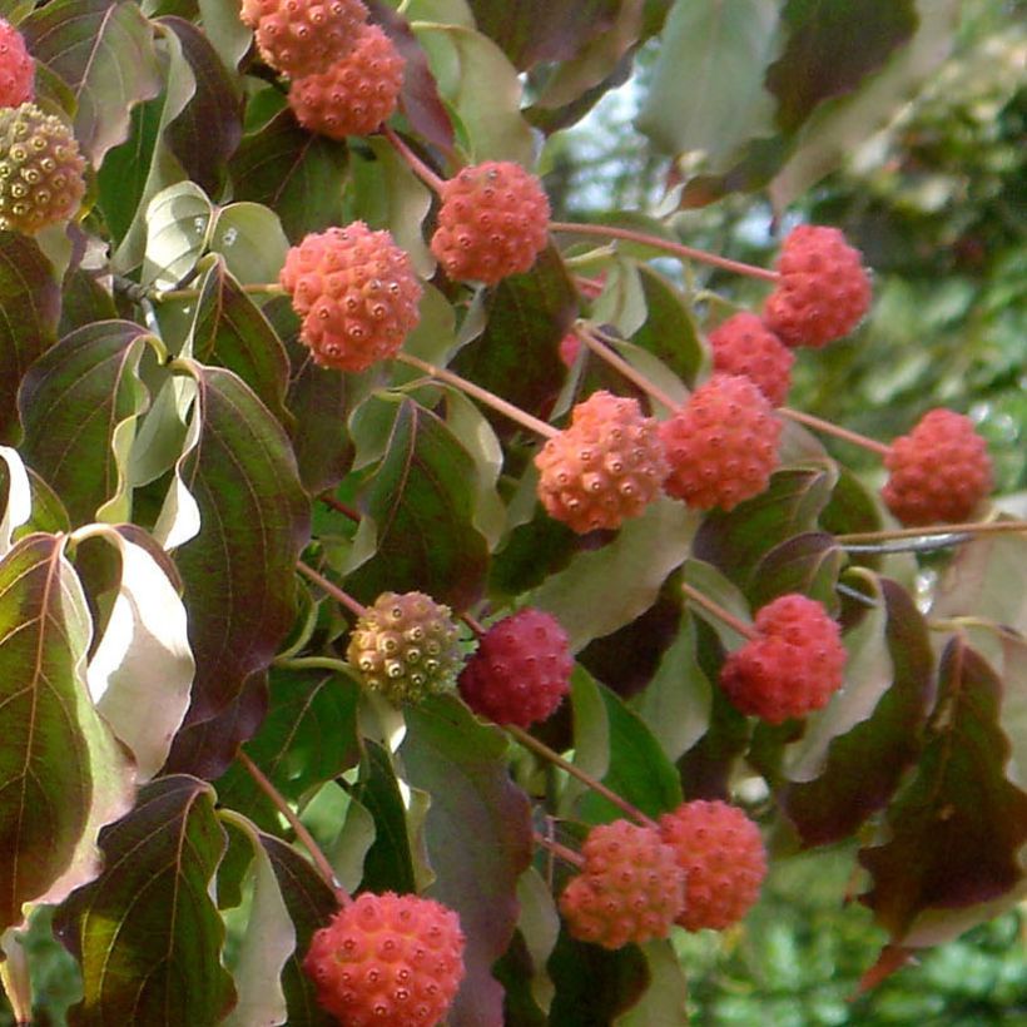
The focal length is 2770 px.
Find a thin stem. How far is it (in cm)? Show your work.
Location: (664, 244)
Edges: (551, 222), (777, 274)
Size in pixels = sqrt((777 - 551)^2 + (274 - 222)^2) = 232 px
Real size: about 4.4 cm
Depth = focal length * real size / size in pixels = 2770 * 4.4 / 232 = 52.5 cm
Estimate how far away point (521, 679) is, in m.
0.462
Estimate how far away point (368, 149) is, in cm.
50.8
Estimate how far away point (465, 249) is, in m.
0.470
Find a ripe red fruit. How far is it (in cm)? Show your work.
Location: (352, 294)
Edges: (330, 228), (373, 362)
Size in pixels = sqrt((373 - 330)^2 + (362 - 228)^2) = 141 px
Real size: about 2.2 cm
Depth = focal length * real size / size in pixels = 2770 * 2.2 / 141 = 43.2 cm
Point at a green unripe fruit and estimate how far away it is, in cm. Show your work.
Location: (406, 648)
Edges: (357, 621), (456, 674)
Size in pixels = sqrt((456 - 357)^2 + (674 - 621)^2) = 112 px
Real size: about 1.8 cm
Depth = focal length * real size / size in pixels = 2770 * 1.8 / 112 = 44.5 cm
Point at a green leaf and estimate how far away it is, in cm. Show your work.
Location: (234, 560)
Edges: (216, 774), (238, 380)
Size in pixels = sqrt((238 - 216)^2 + (774 - 380)^2) = 395 px
Real size: about 6.2 cm
Depth = focal length * real size / size in pixels = 2770 * 6.2 / 395 = 43.5 cm
